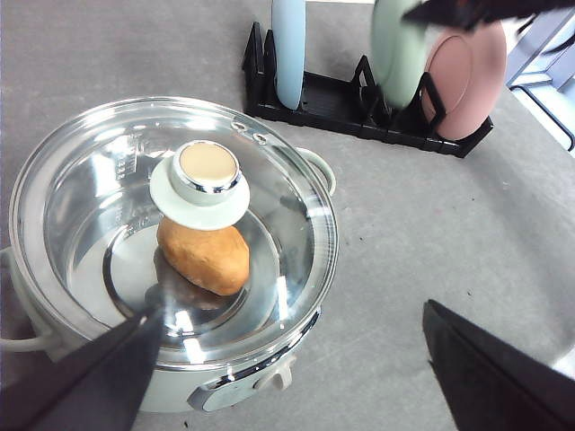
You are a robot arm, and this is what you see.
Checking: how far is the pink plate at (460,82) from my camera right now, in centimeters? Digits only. 63.8
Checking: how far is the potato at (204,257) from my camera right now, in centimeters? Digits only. 34.5
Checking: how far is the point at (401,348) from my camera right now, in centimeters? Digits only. 48.1
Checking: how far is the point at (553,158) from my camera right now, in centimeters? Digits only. 86.6
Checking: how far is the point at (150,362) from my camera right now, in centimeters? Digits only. 11.5
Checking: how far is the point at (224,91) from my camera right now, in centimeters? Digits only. 63.5
